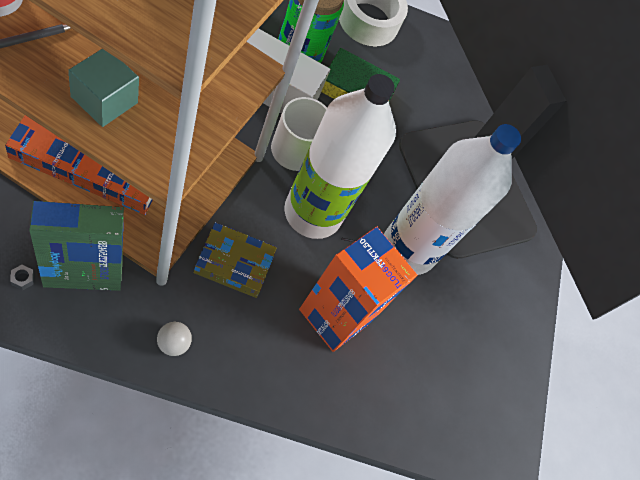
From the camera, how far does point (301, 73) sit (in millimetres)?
1089

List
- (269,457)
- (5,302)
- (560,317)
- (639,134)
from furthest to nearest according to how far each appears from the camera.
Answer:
(560,317) > (269,457) > (5,302) > (639,134)

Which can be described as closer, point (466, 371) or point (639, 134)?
point (639, 134)

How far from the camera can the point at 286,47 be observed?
1.102m

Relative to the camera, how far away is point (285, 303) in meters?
1.015

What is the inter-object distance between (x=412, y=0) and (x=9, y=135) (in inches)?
56.71

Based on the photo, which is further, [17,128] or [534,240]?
[534,240]

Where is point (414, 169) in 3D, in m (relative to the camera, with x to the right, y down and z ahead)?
(0.146, -0.109, 1.147)

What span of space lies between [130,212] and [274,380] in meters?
0.296

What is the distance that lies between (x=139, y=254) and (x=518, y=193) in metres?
0.593

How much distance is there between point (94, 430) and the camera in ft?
4.786

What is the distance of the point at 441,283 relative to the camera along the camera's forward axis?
1088 mm

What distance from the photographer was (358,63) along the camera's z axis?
1171 mm

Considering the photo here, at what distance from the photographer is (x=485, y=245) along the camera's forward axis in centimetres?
112.2

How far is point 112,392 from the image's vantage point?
4.910 feet

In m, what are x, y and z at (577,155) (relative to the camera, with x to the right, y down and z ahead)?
(0.317, -0.104, 0.916)

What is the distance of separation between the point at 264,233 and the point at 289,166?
0.375 feet
